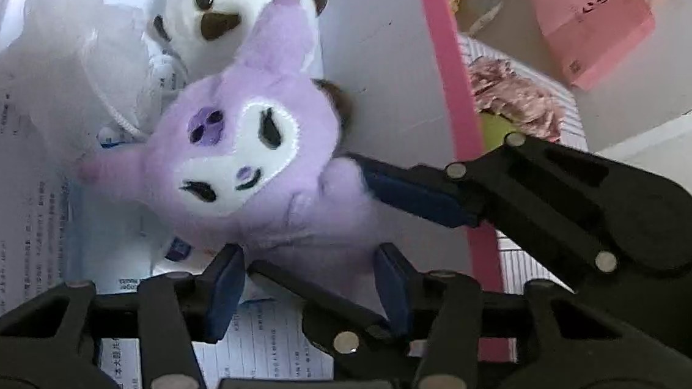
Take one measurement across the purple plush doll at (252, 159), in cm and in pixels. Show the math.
Physical size ≈ 8.7 cm
Edge pixels: (188, 86), (356, 279)
Size in the image = √((356 − 188)² + (279 − 86)²) = 256 px
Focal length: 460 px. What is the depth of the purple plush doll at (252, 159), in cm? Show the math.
Distance from the camera = focal length × physical size / size in the image = 460 × 8.7 / 256 = 15.6 cm
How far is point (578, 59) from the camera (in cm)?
87.4
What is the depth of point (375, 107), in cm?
23.7
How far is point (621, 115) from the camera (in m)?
0.83
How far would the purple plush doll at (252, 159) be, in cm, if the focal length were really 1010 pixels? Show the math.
Distance from the camera = focal length × physical size / size in the image = 1010 × 8.7 / 256 = 34.3 cm
